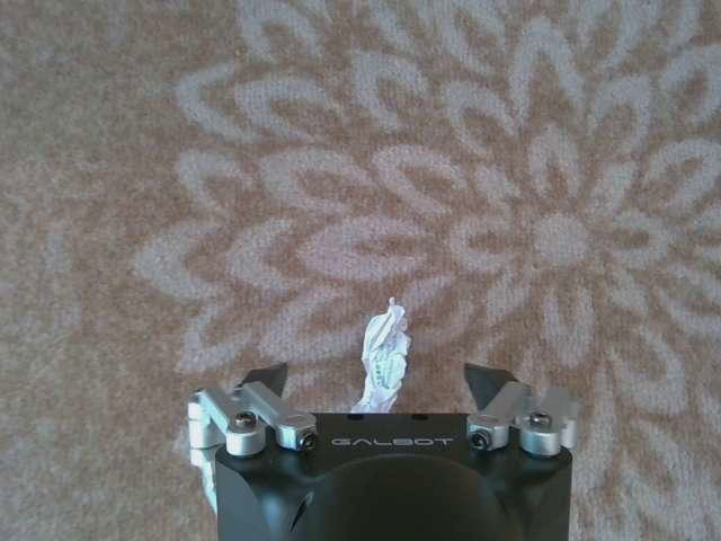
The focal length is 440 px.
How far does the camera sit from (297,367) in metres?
0.241

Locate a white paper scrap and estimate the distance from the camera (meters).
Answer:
(383, 355), 0.231 meters

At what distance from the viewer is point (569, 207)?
0.839 ft

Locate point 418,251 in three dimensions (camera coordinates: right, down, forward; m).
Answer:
(0.036, -0.012, 0.251)

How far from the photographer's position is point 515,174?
25.7 centimetres

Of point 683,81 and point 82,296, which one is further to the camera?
point 683,81

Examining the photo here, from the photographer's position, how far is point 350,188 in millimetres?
253

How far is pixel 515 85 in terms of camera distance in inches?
10.36

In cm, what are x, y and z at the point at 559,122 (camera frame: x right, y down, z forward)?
(12.3, -9.1, 26.1)

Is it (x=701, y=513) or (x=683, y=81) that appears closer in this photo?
(x=701, y=513)

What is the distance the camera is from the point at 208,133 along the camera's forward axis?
10.01 inches

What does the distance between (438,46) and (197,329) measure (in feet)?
0.712

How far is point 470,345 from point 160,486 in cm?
18.1

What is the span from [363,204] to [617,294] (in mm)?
155

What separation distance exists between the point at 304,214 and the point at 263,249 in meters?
0.031

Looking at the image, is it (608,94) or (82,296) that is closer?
(82,296)

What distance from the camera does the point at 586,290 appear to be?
251 millimetres

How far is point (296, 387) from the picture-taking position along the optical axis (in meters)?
0.239
